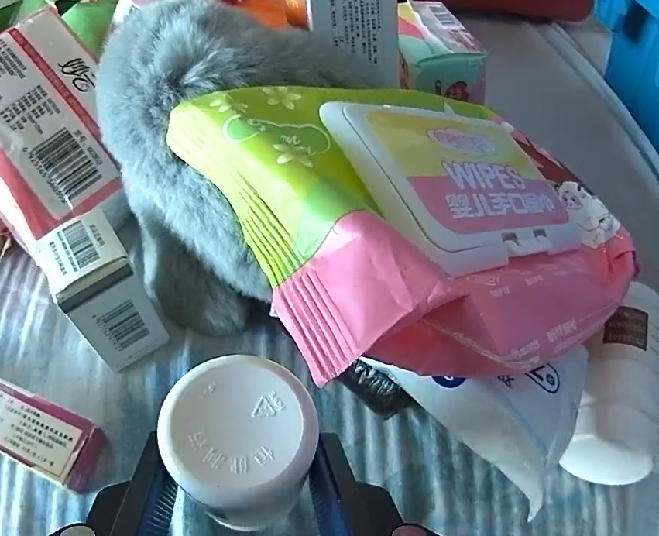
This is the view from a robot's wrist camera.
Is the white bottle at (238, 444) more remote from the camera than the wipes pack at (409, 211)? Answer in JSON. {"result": false}
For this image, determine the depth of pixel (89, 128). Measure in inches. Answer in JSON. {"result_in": 7.2}
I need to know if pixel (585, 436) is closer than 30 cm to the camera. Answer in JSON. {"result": true}
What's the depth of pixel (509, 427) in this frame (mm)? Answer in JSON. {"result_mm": 125}
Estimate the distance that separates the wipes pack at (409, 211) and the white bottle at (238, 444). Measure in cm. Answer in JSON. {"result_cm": 6.7}
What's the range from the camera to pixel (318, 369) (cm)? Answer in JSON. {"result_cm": 8.4}
